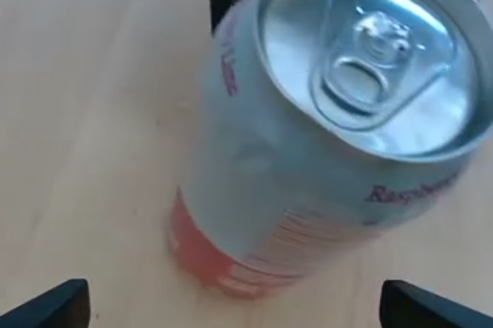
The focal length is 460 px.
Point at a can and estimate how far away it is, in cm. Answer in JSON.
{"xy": [353, 79], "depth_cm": 9.8}
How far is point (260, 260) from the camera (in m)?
0.137
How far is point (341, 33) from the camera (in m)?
0.101
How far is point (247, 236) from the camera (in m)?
0.129
